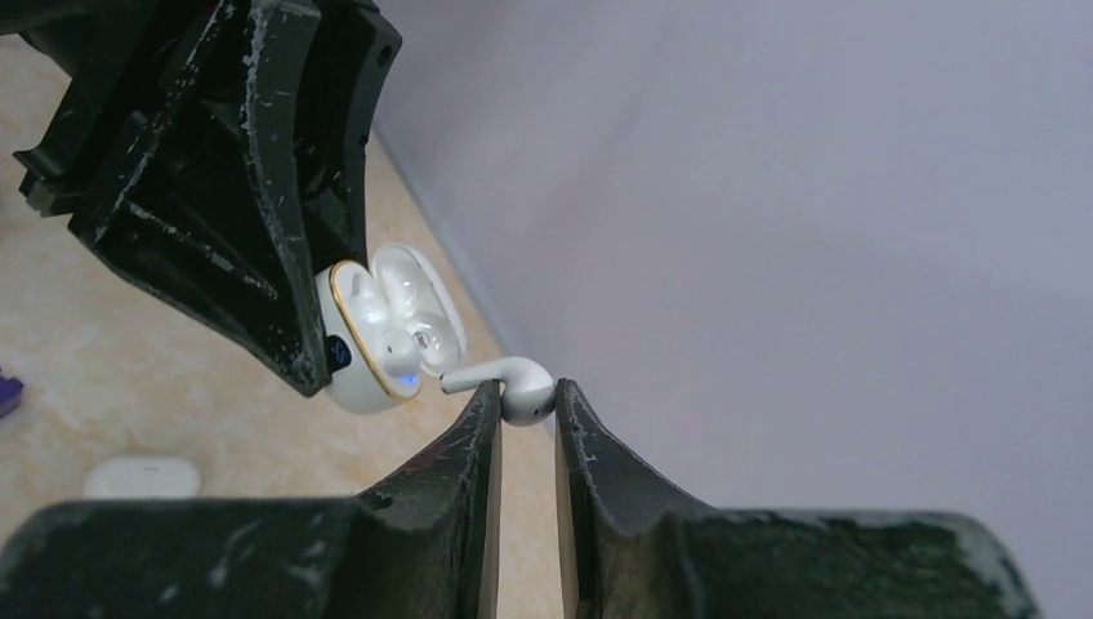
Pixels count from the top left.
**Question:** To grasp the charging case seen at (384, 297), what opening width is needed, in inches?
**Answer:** 1.8in.

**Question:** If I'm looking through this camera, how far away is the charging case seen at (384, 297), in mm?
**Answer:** 193mm.

